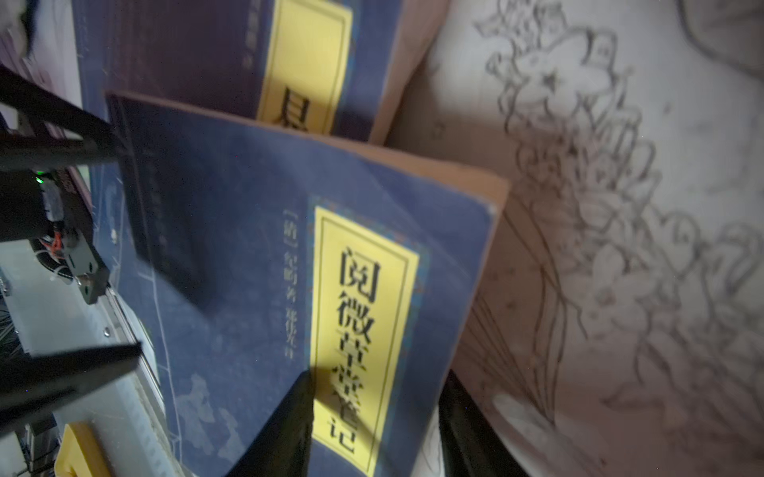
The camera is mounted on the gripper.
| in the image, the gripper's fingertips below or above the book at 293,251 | below |
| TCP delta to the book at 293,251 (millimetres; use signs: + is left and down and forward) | [+23, -48, +7] |
